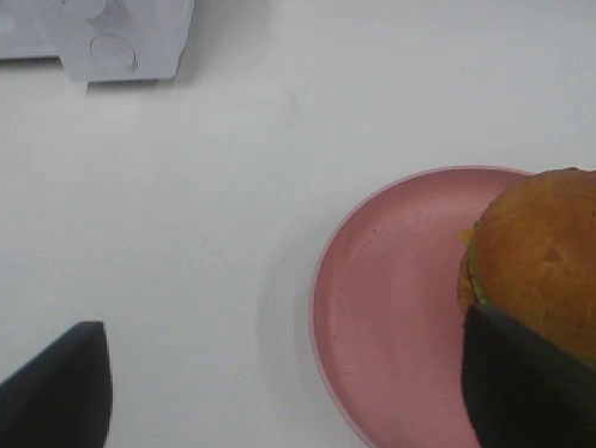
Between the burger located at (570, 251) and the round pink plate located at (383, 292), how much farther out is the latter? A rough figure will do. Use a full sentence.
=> Subtracting the depth of the burger located at (570, 251) from that of the round pink plate located at (383, 292) gives 10 centimetres.
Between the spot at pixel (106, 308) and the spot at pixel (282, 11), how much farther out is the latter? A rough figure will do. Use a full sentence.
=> Subtracting the depth of the spot at pixel (106, 308) from that of the spot at pixel (282, 11) gives 17 centimetres.
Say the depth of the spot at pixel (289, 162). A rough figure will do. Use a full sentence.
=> Along the camera's viewing axis, the spot at pixel (289, 162) is 46 centimetres out.
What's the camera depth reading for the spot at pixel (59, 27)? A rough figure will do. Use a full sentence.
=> The distance between the camera and the spot at pixel (59, 27) comes out to 46 centimetres.
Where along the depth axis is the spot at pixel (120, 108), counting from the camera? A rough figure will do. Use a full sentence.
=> In this image, the depth of the spot at pixel (120, 108) is roughly 50 centimetres.
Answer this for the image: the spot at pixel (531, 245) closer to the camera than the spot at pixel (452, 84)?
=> yep
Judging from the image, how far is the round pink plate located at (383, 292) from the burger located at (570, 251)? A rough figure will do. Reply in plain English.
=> Straight-line distance, the round pink plate located at (383, 292) to the burger located at (570, 251): 12 centimetres.
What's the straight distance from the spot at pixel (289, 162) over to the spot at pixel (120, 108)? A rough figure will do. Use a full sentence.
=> The real-world distance between the spot at pixel (289, 162) and the spot at pixel (120, 108) is approximately 16 centimetres.
